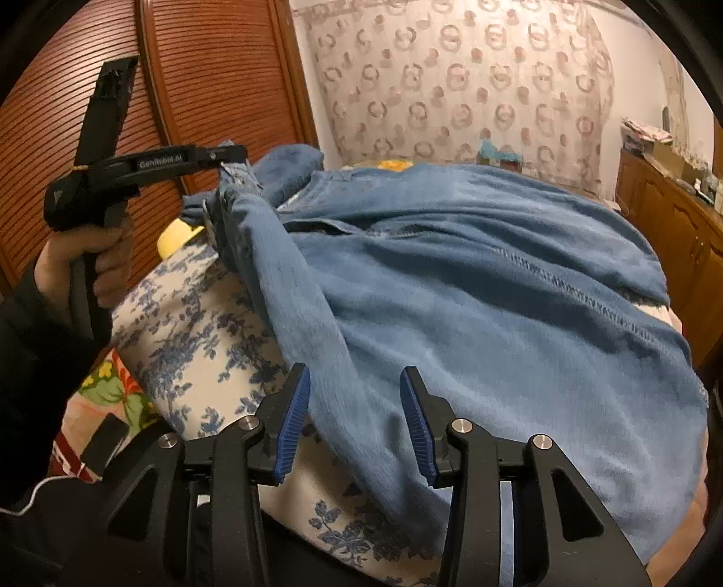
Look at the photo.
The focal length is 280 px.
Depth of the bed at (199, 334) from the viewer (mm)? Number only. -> 229
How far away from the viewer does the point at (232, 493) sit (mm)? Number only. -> 47
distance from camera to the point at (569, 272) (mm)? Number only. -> 168
